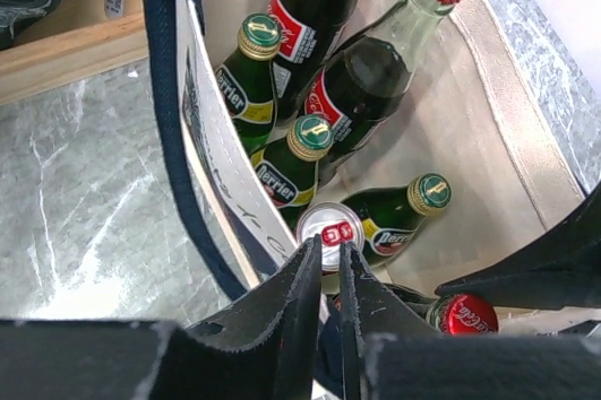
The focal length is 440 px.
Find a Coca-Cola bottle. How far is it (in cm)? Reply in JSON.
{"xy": [312, 2], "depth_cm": 30.8}
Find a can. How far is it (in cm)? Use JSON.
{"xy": [331, 219], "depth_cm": 32.4}
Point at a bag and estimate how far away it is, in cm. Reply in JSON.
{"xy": [469, 123], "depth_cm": 30.3}
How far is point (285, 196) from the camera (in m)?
0.332
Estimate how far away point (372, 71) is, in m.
0.281
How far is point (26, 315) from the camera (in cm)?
35.3
